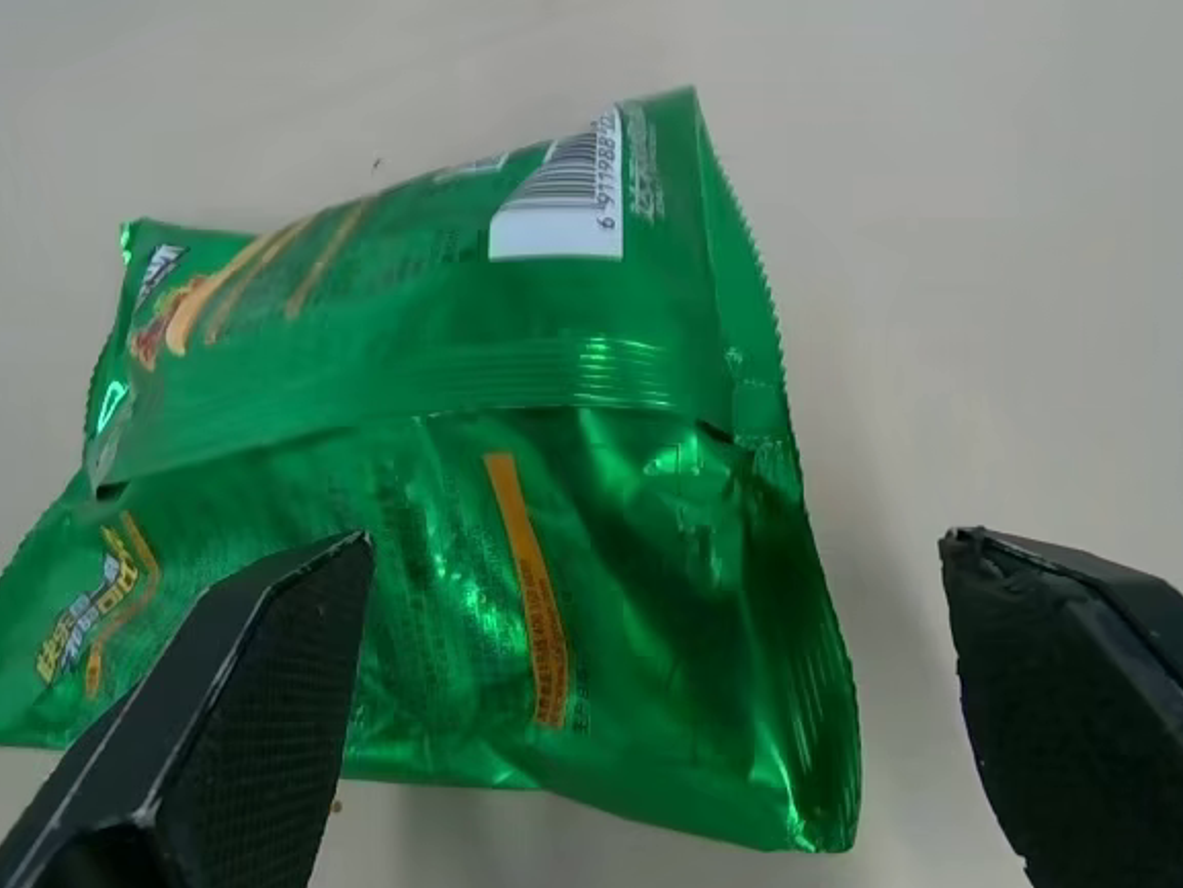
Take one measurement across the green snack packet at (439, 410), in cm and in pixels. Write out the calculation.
True size ≈ 10.0 cm
Endpoints: (392, 779), (472, 163)
Size in the image = √((472 − 392)² + (779 − 163)²) = 621 px
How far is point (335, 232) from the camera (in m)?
0.14
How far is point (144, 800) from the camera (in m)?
0.06
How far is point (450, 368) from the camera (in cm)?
11.5
